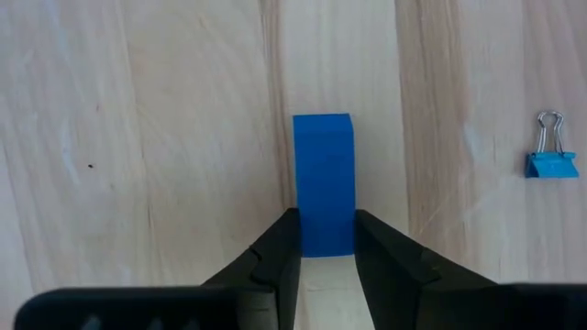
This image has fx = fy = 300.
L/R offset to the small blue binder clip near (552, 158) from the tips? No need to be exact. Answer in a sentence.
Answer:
The left/right displacement of the small blue binder clip near (552, 158) relative to the tool tip is 7 cm to the right.
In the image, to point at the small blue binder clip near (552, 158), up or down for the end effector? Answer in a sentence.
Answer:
In my own camera frame, to point at the small blue binder clip near (552, 158) I have to go up.
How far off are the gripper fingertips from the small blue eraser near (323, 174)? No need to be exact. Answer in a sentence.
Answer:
The distance from the fingertips to the small blue eraser near (323, 174) is 3 cm.
